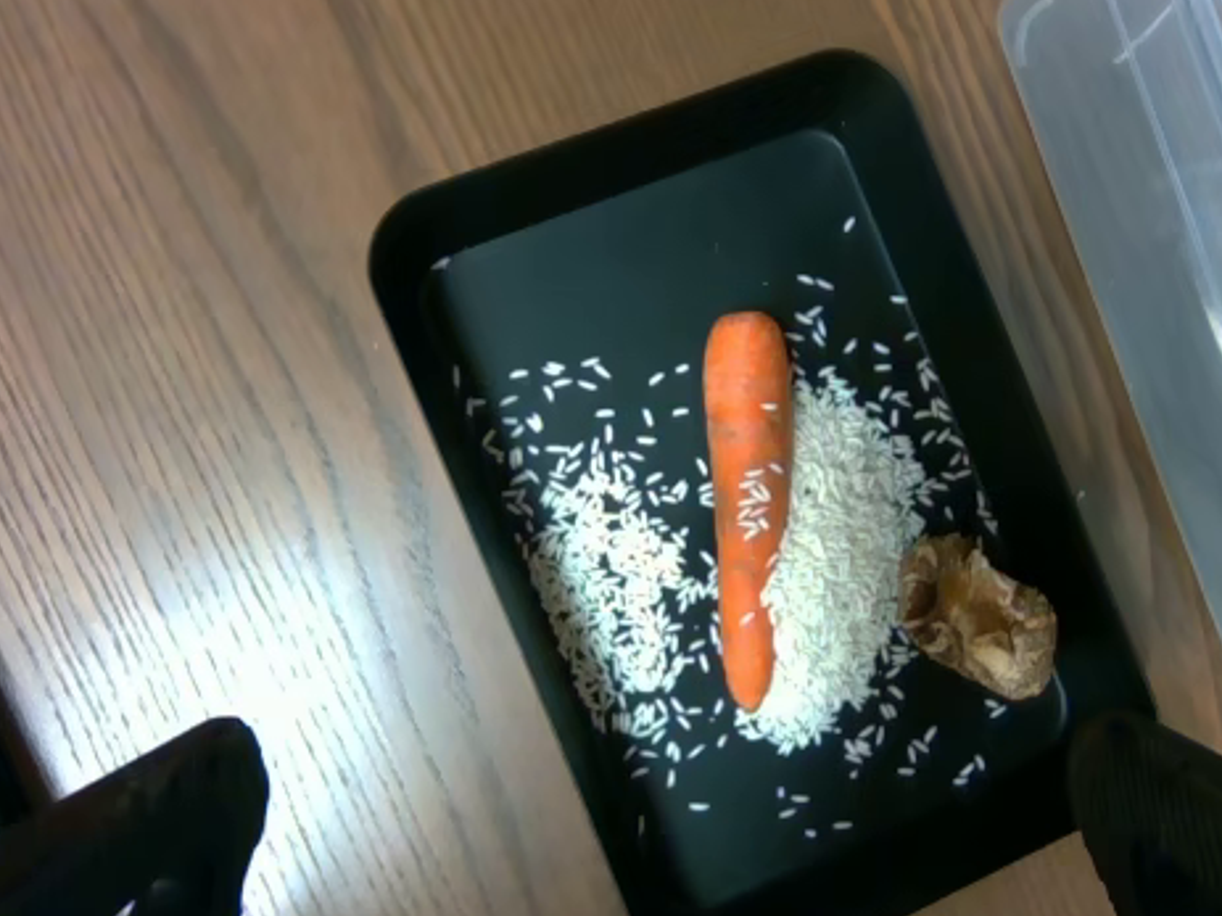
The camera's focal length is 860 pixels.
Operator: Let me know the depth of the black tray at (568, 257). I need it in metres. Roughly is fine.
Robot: About 0.31 metres.
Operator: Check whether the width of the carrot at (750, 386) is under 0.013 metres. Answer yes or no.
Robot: No.
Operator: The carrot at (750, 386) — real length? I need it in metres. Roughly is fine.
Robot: About 0.13 metres.
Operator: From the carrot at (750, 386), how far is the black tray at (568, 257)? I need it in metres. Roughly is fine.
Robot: About 0.08 metres.
